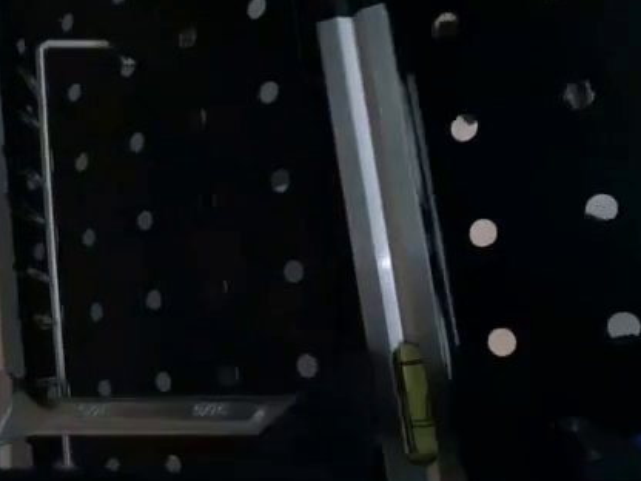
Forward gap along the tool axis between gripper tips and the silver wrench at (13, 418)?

0.025 metres.

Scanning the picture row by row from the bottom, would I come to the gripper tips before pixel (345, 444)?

No.

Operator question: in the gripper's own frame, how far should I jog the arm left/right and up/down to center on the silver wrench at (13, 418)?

Left 0.113 metres and down 0.035 metres.

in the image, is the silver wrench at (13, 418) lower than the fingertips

Yes.

